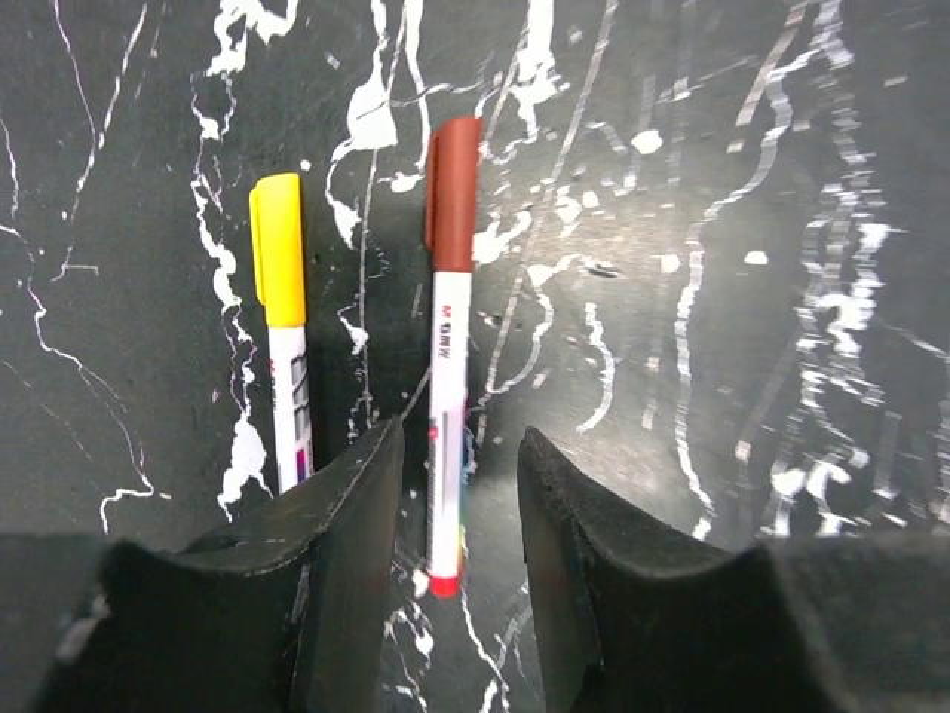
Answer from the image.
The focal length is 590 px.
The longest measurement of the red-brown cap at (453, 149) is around four centimetres.
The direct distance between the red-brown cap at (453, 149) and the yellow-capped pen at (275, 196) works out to five centimetres.
